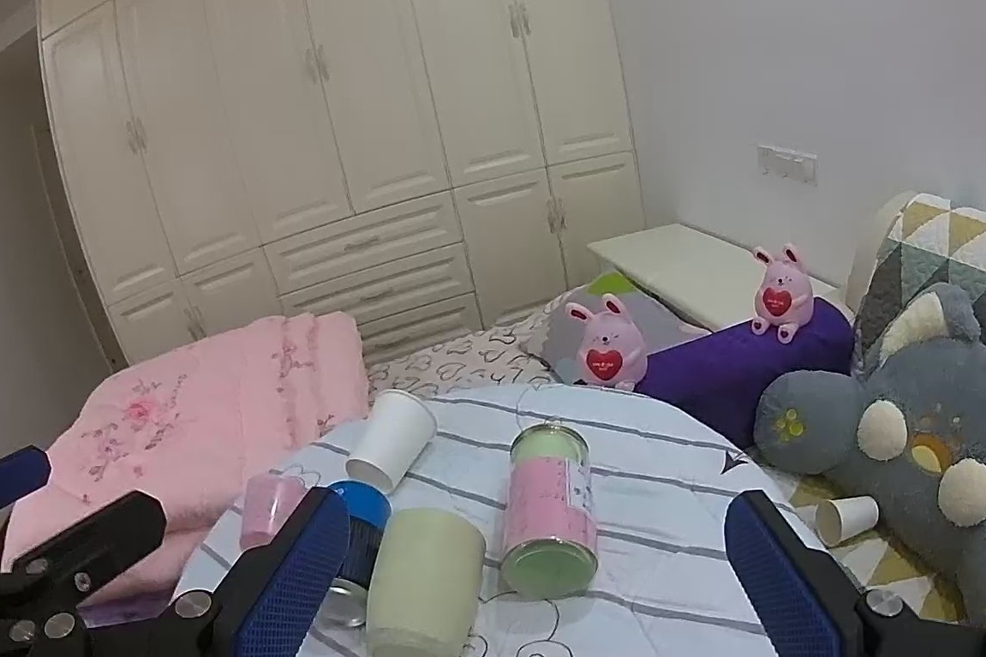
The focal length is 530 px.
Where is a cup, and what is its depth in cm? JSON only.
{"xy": [397, 431], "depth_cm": 49.6}
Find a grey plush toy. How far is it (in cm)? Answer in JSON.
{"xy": [954, 431], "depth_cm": 55.6}
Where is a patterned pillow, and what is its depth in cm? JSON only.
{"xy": [554, 337], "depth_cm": 146.5}
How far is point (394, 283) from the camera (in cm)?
207.3
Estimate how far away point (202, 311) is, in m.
1.866
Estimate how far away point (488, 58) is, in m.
1.816
